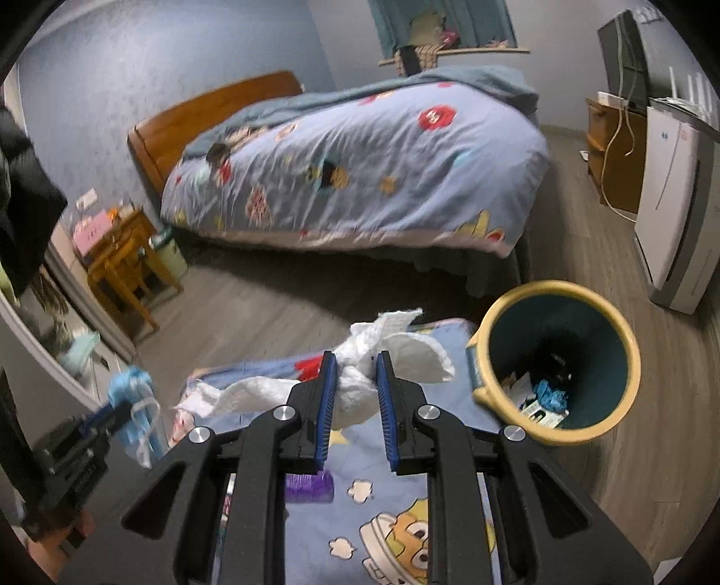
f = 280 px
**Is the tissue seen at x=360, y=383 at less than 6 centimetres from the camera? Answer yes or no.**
no

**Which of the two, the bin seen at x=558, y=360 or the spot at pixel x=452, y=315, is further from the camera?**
the spot at pixel x=452, y=315

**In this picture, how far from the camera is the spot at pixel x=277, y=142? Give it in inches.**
Its depth is about 29.7 inches.

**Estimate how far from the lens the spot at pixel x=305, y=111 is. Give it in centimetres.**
I'd estimate 89.1 centimetres.

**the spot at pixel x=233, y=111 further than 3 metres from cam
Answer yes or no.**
no

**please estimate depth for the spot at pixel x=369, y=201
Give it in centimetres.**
About 58.4 centimetres.

